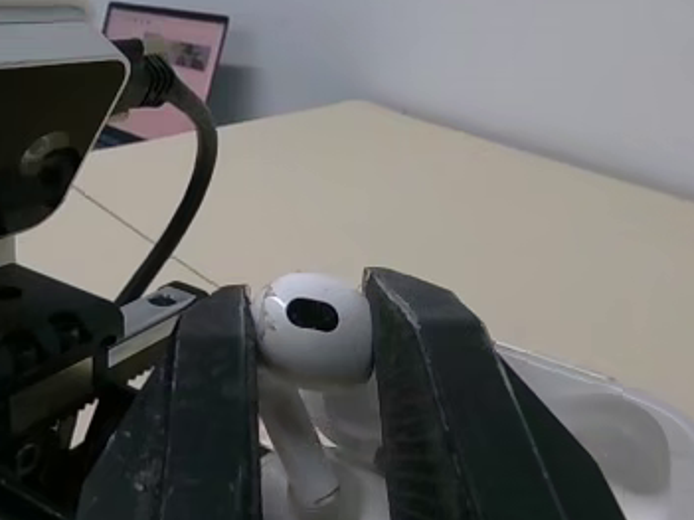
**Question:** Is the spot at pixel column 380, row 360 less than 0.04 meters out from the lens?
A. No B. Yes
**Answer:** A.

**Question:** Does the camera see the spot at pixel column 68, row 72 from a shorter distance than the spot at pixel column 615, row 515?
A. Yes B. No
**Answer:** B.

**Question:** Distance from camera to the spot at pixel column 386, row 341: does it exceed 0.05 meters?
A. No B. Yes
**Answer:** B.

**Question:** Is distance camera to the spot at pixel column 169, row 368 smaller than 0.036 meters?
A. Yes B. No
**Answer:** B.

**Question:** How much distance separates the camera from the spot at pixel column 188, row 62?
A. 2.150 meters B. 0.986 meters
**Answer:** B.

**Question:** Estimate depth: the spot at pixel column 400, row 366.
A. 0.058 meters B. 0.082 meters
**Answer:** B.

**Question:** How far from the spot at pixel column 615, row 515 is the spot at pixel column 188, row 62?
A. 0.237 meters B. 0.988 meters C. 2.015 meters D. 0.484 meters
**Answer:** B.

